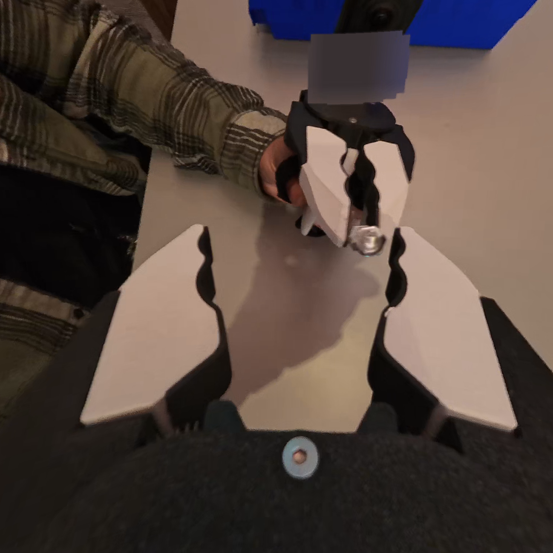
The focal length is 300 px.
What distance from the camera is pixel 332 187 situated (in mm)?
167

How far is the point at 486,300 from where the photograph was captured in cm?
8.3

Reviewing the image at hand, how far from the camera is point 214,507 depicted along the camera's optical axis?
0.048 metres

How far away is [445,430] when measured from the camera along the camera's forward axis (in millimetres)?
61

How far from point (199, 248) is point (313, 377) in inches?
11.04

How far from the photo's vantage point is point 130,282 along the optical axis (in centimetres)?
9.6

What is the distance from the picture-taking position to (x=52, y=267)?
35.3cm

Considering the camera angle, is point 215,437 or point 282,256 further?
point 282,256

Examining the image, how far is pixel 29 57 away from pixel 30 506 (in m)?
0.402

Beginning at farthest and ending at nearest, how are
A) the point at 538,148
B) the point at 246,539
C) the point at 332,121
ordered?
1. the point at 538,148
2. the point at 332,121
3. the point at 246,539

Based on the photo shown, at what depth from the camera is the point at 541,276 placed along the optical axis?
1.006 ft

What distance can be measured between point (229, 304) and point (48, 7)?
34.3 centimetres

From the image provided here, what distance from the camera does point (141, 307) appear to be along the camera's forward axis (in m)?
0.087

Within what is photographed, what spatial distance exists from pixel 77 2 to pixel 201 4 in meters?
0.145

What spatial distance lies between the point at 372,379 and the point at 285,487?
0.038 meters

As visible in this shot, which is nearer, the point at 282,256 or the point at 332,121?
the point at 332,121

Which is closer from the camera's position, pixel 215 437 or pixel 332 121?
pixel 215 437

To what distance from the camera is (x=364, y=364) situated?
342 millimetres

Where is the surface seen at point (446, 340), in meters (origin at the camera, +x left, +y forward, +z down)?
(-0.042, 0.073, 0.015)

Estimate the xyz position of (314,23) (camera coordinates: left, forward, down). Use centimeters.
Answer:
(-4.5, 31.6, -29.0)

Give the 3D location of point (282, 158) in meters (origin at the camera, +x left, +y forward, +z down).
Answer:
(-0.006, 0.247, -0.101)

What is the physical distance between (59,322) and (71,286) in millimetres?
46

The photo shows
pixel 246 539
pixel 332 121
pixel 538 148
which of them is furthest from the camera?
pixel 538 148
